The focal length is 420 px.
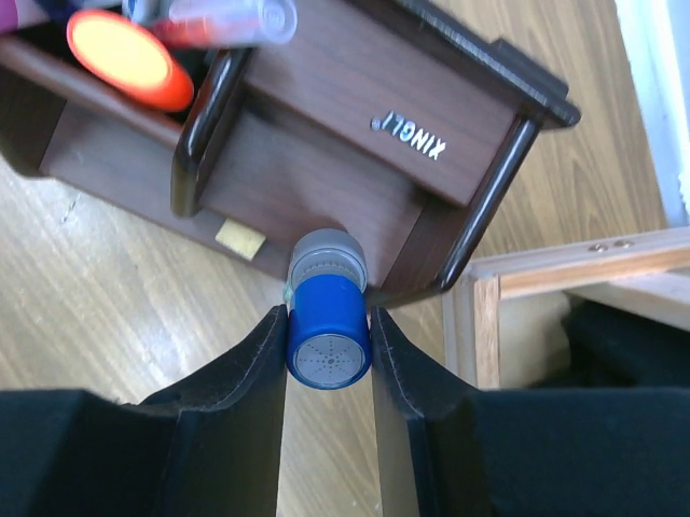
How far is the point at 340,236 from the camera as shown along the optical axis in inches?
6.64

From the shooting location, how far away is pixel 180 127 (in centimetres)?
13.9

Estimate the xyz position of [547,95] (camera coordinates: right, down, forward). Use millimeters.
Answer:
(69, -57, 146)

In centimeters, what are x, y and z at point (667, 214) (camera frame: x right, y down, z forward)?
(26.4, -3.8, 34.5)

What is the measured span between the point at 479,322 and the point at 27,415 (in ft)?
0.830

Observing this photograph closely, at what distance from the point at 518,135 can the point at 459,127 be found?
2.2cm

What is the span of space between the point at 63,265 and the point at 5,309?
0.042 m

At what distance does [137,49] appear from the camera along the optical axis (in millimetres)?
109

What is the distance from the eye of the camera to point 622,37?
1.003ft

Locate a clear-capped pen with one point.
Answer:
(221, 18)

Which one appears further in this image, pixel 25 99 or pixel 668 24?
pixel 668 24

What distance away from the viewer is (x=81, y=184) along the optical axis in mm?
207

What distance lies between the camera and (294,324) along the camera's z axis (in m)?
0.130

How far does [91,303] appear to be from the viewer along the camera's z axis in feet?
0.853

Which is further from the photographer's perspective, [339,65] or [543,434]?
[339,65]

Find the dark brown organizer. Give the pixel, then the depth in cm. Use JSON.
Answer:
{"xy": [367, 119], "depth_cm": 14.7}

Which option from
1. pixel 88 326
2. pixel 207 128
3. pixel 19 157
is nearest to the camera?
pixel 207 128

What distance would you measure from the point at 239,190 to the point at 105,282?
13.6cm

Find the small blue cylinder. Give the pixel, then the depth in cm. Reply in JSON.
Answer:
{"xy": [328, 336], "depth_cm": 12.3}

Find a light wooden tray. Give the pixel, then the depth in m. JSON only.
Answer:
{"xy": [561, 269], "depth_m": 0.266}

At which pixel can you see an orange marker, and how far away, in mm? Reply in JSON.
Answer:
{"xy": [121, 52], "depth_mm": 108}

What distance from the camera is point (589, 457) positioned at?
0.099 feet
